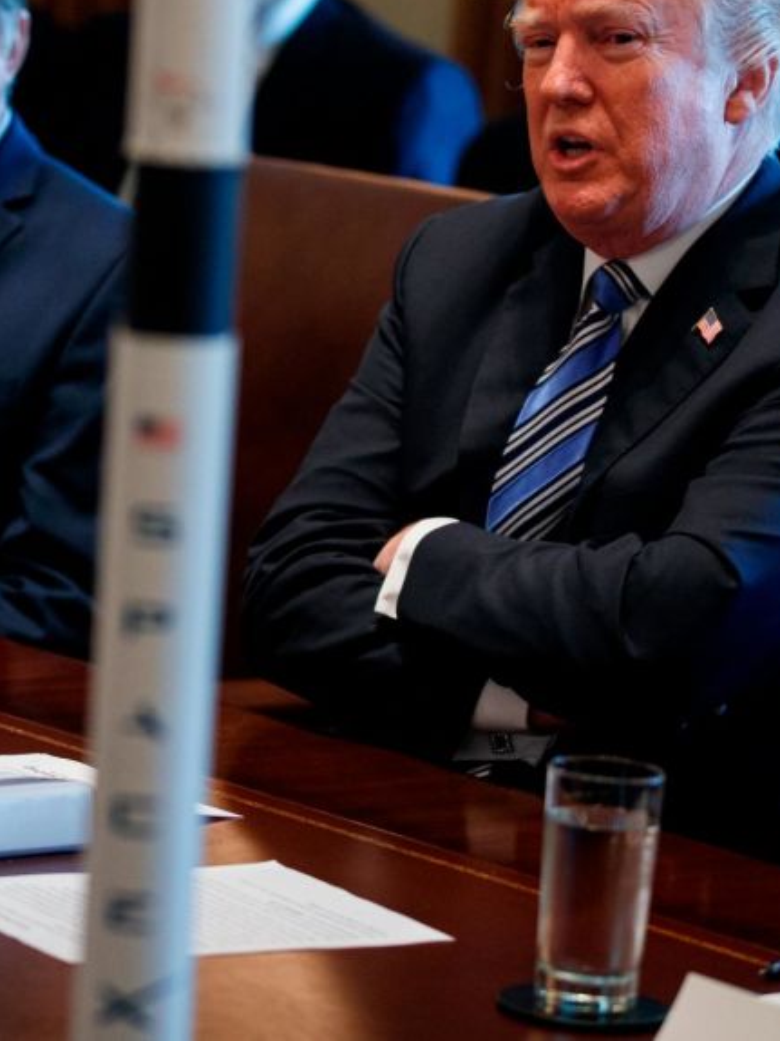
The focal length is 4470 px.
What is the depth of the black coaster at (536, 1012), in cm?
227.2
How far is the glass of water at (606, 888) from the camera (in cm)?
227.1
